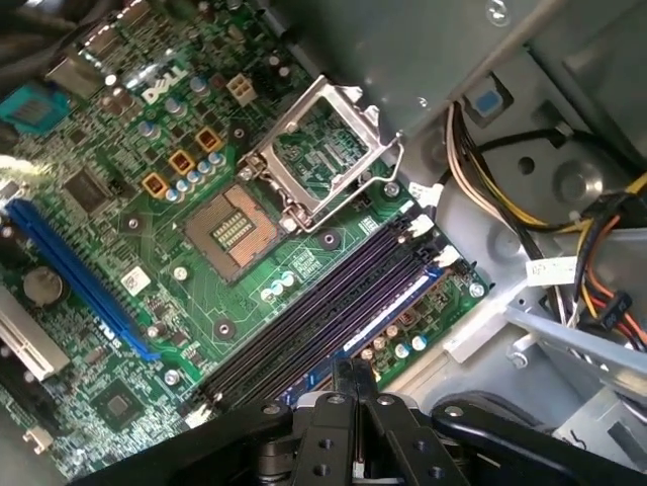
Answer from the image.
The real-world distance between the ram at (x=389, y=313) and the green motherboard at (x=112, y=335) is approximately 14.9 cm.
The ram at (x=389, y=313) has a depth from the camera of 19.5 cm.
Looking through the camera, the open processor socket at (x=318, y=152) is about 21.6 cm away.
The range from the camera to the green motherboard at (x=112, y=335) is 21.5 cm.
